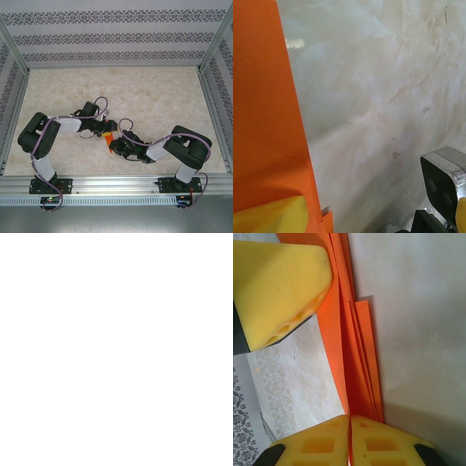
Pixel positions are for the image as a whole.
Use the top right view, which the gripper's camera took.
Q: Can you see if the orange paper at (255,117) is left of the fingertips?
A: yes
